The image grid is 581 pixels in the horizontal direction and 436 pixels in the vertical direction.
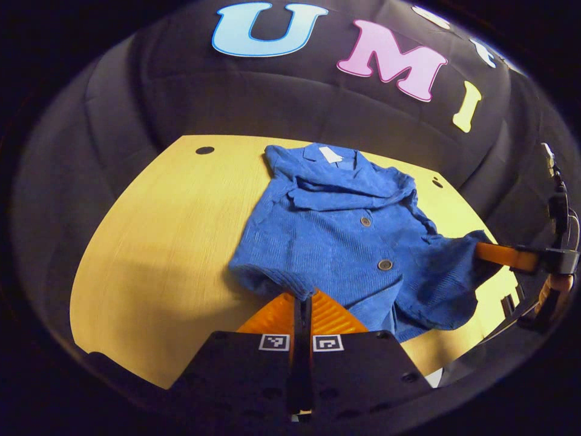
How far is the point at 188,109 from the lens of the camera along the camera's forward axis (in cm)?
49.0

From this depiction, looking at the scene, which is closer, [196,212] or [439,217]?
[196,212]

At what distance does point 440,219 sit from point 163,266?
0.624m

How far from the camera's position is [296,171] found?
371 millimetres

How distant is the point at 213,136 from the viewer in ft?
1.931

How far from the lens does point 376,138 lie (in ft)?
2.053

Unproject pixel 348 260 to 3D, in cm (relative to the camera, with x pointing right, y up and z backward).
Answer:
(8.3, -7.0, -26.3)

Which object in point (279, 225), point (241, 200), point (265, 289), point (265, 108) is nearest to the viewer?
point (265, 289)

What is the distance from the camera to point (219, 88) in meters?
0.444

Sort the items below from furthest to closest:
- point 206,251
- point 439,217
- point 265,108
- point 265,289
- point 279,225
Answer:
1. point 265,108
2. point 439,217
3. point 279,225
4. point 206,251
5. point 265,289

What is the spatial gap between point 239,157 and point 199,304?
0.411 m

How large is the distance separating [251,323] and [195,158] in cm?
49.0

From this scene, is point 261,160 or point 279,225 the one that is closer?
point 279,225

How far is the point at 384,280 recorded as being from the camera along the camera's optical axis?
0.219 meters

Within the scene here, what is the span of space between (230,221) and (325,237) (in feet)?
0.498

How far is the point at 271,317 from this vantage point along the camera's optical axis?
0.336ft

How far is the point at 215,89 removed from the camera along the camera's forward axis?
44.5 cm

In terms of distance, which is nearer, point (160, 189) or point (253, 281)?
point (253, 281)

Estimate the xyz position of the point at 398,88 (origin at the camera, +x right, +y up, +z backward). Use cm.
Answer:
(35.5, 50.4, -43.6)

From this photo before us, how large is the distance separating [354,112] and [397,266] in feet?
1.895

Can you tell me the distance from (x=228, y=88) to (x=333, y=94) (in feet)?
1.084

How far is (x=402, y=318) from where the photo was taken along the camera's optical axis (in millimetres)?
187

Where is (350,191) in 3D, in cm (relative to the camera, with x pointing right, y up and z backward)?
(11.8, 6.0, -36.6)
